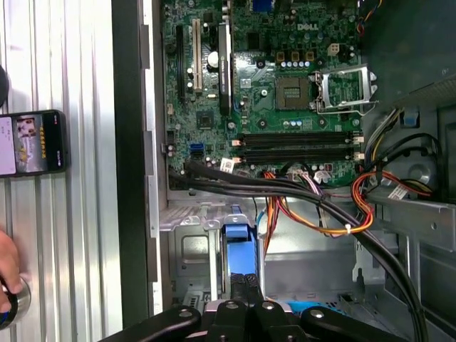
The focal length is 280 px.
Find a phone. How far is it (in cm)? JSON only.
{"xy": [31, 142], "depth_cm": 35.1}
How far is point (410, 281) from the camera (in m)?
0.243
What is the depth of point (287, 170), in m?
0.335
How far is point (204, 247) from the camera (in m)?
0.367
